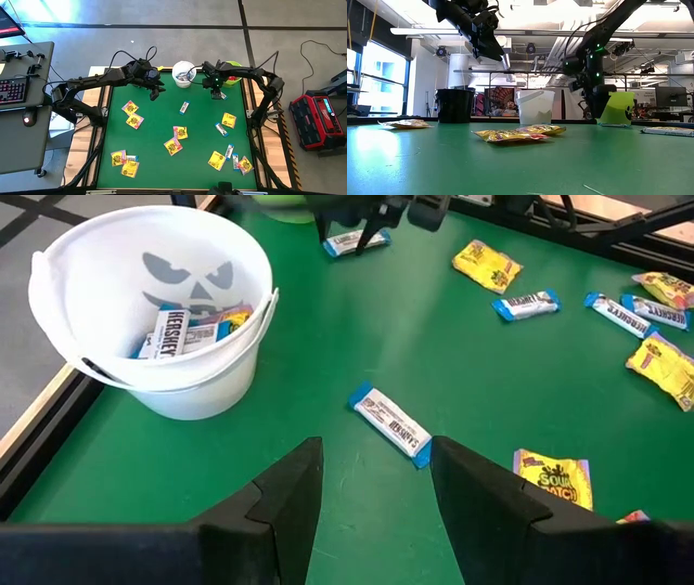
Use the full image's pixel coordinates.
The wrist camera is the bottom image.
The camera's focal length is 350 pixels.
left/right shift for the white bucket at <186, 380> ... Left by 116 mm.
the white-and-blue packet at <393, 425> L/R of the gripper ... Right.
fingertip plane to the white-and-blue packet at <393, 425> ... 200 mm.
the white bucket at <186, 380> depth along approach from the fingertips ... 118 mm.
